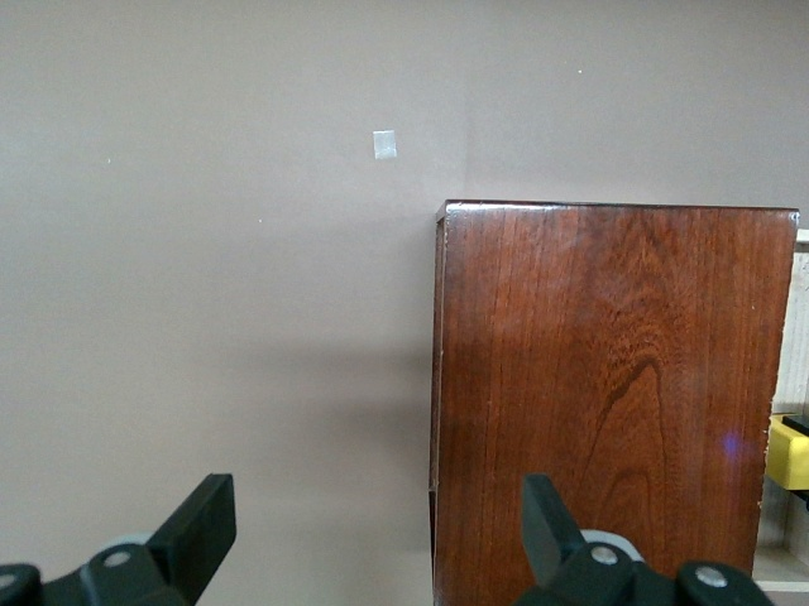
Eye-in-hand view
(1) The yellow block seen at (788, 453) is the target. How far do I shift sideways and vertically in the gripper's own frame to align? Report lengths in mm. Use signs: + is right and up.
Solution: +341, -87
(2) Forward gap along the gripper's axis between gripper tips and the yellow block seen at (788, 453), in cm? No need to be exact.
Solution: 25
